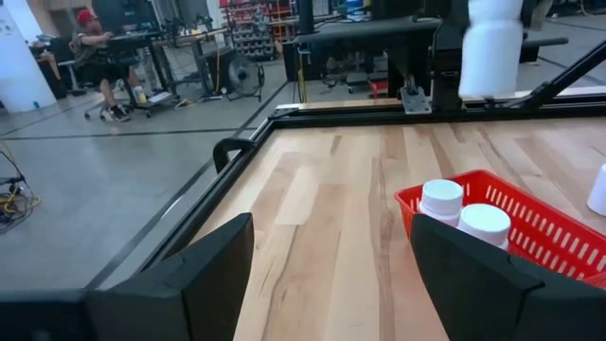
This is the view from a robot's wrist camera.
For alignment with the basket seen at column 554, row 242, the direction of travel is right.
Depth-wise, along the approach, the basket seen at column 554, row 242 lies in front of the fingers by 13.6 cm.
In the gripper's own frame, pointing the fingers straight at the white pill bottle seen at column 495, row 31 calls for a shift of 12.1 cm to the right and 7.6 cm up.
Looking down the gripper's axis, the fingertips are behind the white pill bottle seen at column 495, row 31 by 13.6 cm.
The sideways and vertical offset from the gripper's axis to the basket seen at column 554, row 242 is 20.9 cm to the right and 9.3 cm down.
